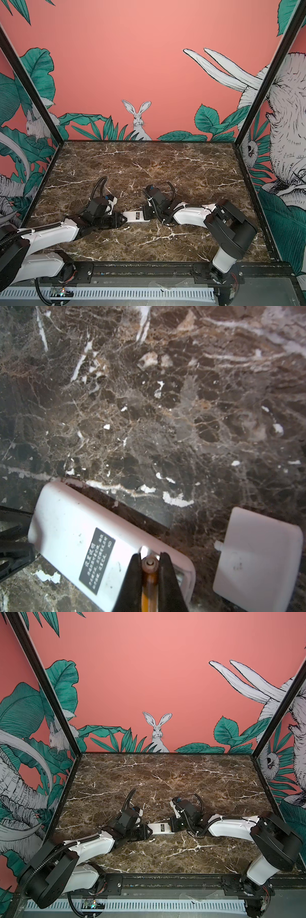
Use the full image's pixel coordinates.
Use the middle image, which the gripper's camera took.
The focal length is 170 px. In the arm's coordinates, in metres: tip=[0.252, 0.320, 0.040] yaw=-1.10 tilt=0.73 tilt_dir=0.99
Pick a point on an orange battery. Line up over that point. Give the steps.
Orange battery: at (149, 564)
Spot straight below the gripper: (161, 549)
Gap right in the picture ≈ 0.005 m, ignoring height (the point only appears left of the landing spot because of the viewpoint)
Gap up in the picture ≈ 0.003 m
Picture right, in the arm's axes = (cos(yaw), sin(yaw)) = (cos(-1.10), sin(-1.10)) = (0.454, -0.891)
Picture up, in the arm's axes = (-sin(yaw), cos(yaw)) = (0.891, 0.454)
Move = gap right × picture right + gap up × picture up = 0.005 × (0.454, -0.891) + 0.003 × (0.891, 0.454) = (0.005, -0.003) m
New position = tip + move = (0.252, 0.320) + (0.005, -0.003) = (0.257, 0.317) m
Distance to move = √(0.005² + (-0.003)²) = 0.006 m
Lined up before the move (within 0.02 m)? 0.006 < 0.02, so yes
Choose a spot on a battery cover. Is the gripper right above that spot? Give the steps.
Battery cover: at (257, 558)
Spot straight below the gripper: (161, 549)
Gap right in the picture ≈ 0.055 m
Gap up in the picture ≈ 0.003 m
Picture right, in the arm's axes = (cos(yaw), sin(yaw)) = (cos(-1.10), sin(-1.10)) = (0.454, -0.891)
Picture up, in the arm's axes = (-sin(yaw), cos(yaw)) = (0.891, 0.454)
Move = gap right × picture right + gap up × picture up = 0.055 × (0.454, -0.891) + 0.003 × (0.891, 0.454) = (0.028, -0.048) m
New position = tip + move = (0.252, 0.320) + (0.028, -0.048) = (0.280, 0.272) m
Distance to move = √(0.028² + (-0.048)²) = 0.056 m
Lined up (within 0.02 m)? 0.056 ≥ 0.02, so no
